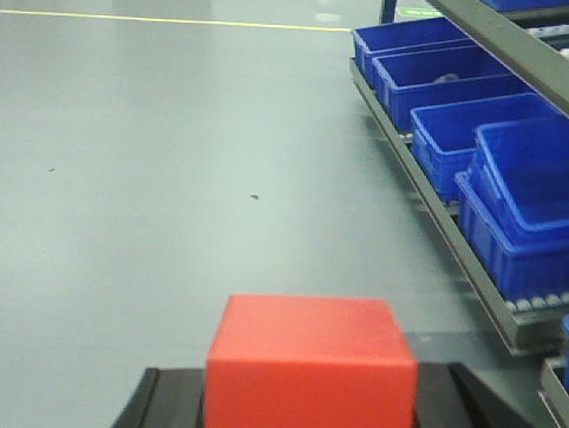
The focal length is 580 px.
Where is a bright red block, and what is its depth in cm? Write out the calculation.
Location: (311, 376)
Endpoints: (206, 416), (411, 422)
Size in the image = sqrt((411 - 206)^2 + (422 - 416)^2) = 205 px
Physical size ≈ 3.6 cm
Depth = focal length * physical size / size in the image = 580 * 3.6 / 205 = 10.2 cm
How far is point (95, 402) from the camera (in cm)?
129.0
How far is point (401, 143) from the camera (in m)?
1.96
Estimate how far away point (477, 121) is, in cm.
184.5
